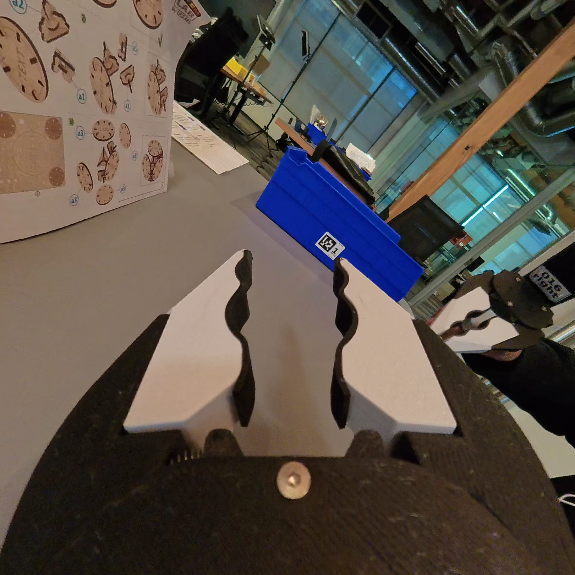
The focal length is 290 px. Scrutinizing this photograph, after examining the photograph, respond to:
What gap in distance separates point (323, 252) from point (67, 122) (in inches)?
13.98

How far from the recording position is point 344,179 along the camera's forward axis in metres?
1.597

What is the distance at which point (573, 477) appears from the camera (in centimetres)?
33.0

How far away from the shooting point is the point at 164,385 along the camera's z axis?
72 millimetres

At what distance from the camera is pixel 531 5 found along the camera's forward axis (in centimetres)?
236.1

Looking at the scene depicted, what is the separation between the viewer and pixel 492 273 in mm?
329

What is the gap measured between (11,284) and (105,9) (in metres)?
0.161

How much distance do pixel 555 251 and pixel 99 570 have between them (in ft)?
11.631

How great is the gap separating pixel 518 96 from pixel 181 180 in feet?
10.014

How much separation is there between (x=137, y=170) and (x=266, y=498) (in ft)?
0.884

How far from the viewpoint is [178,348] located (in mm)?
83

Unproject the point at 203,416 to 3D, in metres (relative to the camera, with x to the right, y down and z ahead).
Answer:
(-0.019, 0.029, 0.066)

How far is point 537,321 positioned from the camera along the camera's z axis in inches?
11.75

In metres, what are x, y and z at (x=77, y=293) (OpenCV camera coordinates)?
(-0.115, 0.003, 0.162)

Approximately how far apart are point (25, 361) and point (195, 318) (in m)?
0.090

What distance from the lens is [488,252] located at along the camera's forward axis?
4073 millimetres

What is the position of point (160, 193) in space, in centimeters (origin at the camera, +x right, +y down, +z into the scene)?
(-12.8, -9.6, 29.7)

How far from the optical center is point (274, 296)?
11.73 inches
